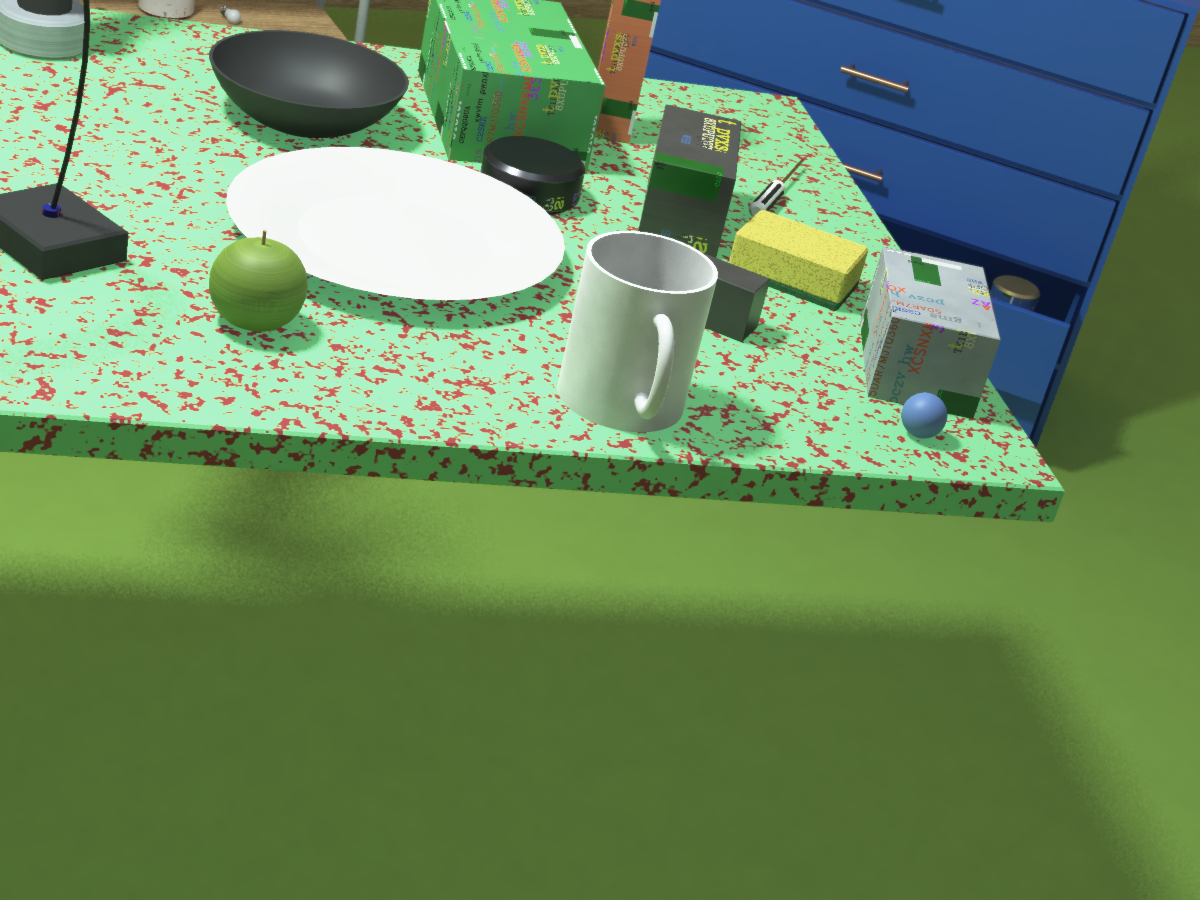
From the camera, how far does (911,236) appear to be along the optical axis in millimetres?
3180

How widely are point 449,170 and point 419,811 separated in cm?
82.9

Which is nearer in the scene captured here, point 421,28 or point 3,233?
point 3,233

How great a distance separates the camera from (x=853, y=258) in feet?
4.98

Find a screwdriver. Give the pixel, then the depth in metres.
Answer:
(771,193), 1.652 metres

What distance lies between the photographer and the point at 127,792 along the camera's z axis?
2.03 m

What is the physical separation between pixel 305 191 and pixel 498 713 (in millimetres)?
935

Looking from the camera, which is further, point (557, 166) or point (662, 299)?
point (557, 166)

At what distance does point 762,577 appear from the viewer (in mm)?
2619

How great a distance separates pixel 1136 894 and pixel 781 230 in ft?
3.53

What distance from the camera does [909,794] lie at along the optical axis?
2283 millimetres

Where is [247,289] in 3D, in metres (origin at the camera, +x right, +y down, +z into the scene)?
(-0.233, -0.106, 1.263)

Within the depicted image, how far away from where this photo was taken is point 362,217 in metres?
1.48

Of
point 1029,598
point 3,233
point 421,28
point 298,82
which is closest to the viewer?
point 3,233

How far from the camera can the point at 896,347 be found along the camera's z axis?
137.5 centimetres

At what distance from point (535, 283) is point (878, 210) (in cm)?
169.3

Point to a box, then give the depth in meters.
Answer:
(508, 76), 1.585 meters

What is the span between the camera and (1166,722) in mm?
2515

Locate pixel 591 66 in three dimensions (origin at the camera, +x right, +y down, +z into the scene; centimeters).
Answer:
(-0.7, -32.9, 163.8)
